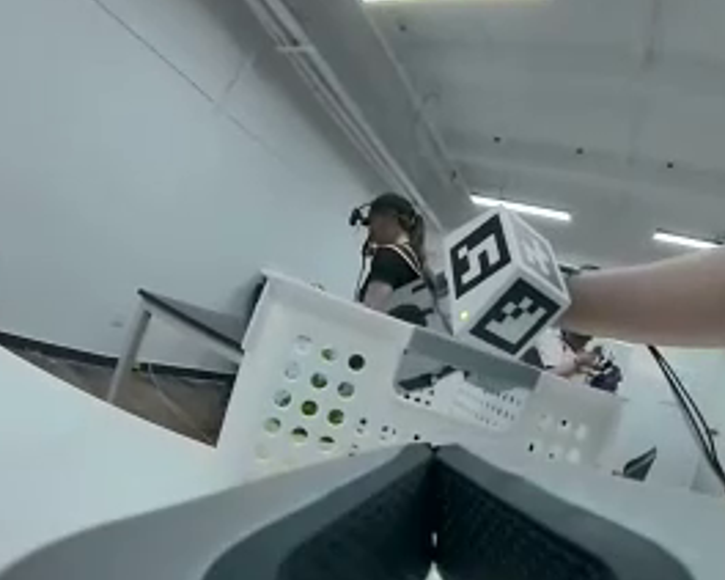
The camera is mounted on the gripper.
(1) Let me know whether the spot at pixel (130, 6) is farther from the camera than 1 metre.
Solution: Yes
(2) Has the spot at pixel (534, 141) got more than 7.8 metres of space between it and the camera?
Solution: No
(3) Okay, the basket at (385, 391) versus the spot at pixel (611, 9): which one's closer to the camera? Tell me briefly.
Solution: Pretty sure it's the basket at (385, 391).
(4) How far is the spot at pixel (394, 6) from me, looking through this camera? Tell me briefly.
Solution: 3.17 metres, roughly.
